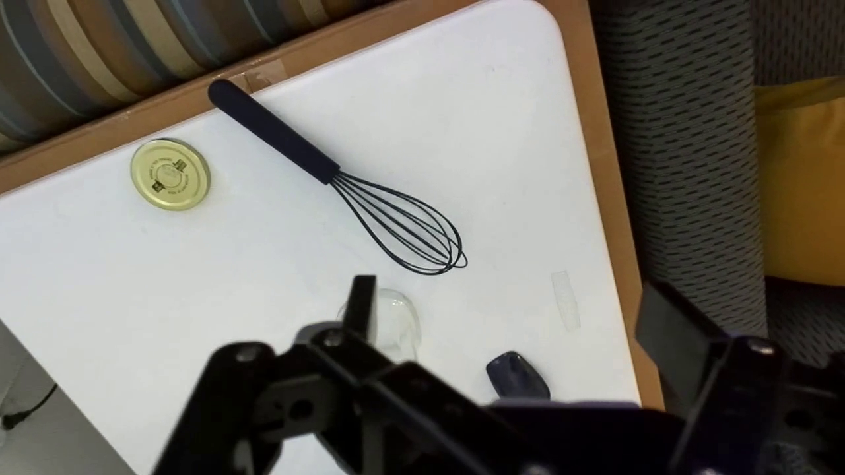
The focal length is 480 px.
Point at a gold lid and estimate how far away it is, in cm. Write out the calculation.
Position in the image: (168, 165)
Edges: (131, 174), (209, 174)
Size in the image = 209 - 131 = 78 px
Physical size ≈ 6.9 cm
Depth = focal length * physical size / size in the image = 480 * 6.9 / 78 = 42.5 cm
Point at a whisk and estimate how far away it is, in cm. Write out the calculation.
Position in the image: (412, 231)
Edges: (212, 83), (458, 267)
Size in the image = sqrt((458 - 212)^2 + (267 - 83)^2) = 307 px
Physical size ≈ 27.2 cm
Depth = focal length * physical size / size in the image = 480 * 27.2 / 307 = 42.5 cm
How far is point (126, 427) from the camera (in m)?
0.564
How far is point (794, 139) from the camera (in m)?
0.552
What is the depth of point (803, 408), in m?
0.112
